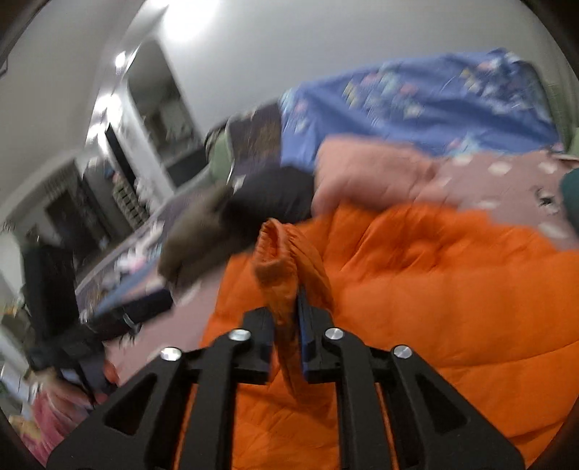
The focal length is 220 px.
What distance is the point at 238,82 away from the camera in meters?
1.286

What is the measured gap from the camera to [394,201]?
0.891ft

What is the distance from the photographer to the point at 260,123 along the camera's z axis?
1232mm

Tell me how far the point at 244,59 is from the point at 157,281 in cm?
147.2

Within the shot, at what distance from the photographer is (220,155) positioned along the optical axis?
148.2 centimetres

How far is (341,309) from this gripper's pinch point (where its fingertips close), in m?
0.102

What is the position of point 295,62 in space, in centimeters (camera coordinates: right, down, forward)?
(6.6, -103.0, 103.9)

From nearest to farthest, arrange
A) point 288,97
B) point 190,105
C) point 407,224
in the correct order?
point 407,224, point 288,97, point 190,105

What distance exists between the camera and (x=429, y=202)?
0.261 m

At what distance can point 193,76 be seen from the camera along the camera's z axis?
55.26 inches

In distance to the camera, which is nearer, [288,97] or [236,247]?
[236,247]

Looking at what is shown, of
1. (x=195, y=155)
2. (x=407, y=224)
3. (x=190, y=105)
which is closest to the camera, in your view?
(x=407, y=224)

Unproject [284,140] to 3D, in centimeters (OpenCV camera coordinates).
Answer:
(-0.1, -50.4, 111.8)

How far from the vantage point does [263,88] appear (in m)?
1.234

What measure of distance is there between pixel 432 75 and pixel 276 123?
2.940 ft

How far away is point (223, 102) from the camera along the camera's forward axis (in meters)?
1.440

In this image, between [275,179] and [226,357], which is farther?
[275,179]

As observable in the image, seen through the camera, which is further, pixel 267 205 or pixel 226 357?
pixel 267 205

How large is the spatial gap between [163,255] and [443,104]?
1.179 m

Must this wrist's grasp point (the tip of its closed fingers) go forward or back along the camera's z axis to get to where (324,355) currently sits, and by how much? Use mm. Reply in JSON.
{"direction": "back", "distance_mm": 57}

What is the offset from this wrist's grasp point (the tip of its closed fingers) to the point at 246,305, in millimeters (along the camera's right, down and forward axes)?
(-49, 51, 136)

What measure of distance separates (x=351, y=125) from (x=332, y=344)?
106.6 centimetres

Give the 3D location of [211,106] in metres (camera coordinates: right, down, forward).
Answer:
(-0.587, -1.035, 1.515)

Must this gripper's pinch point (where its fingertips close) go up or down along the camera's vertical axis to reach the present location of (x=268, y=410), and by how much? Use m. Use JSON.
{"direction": "down", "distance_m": 0.135}

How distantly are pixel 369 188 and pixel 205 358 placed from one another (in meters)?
0.272

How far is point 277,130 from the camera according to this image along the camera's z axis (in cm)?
118.0

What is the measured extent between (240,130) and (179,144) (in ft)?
8.685
